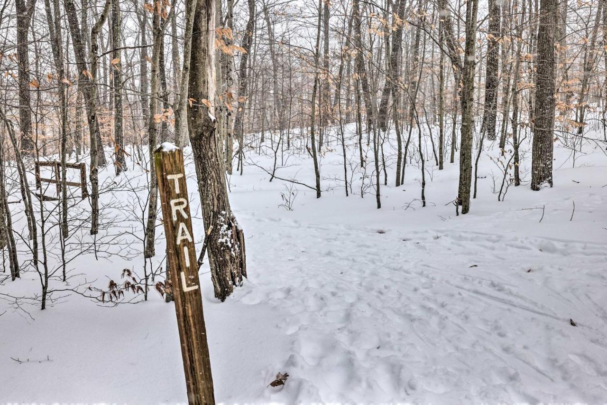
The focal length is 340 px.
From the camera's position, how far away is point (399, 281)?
417cm

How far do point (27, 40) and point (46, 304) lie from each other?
684 centimetres

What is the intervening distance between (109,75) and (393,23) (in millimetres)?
8503

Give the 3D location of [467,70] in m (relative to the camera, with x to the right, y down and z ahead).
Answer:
(2.83, -2.26, 5.84)

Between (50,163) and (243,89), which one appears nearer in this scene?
(50,163)

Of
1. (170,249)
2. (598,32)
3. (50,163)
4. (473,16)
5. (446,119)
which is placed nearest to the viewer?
(170,249)

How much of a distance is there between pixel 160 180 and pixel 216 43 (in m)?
2.63

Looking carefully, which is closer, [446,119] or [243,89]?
[243,89]

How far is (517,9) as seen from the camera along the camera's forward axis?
10.3 metres

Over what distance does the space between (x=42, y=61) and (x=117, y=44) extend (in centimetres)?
237

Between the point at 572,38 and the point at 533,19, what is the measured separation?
28.9 ft

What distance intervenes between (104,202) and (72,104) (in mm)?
5076

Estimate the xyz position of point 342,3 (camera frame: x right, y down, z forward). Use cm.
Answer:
(89, -453, 771)

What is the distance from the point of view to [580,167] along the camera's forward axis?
8.00m

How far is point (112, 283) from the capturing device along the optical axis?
3.67 meters

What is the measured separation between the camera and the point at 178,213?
1649 millimetres

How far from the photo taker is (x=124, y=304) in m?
3.96

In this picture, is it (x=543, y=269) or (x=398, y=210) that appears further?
(x=398, y=210)

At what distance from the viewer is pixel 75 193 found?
1027cm

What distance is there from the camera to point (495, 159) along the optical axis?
32.5 feet

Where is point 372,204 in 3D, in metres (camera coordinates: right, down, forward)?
(1.69, 0.05, 8.31)

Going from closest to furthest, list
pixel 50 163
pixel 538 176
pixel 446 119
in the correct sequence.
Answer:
1. pixel 50 163
2. pixel 538 176
3. pixel 446 119

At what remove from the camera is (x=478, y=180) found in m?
8.51
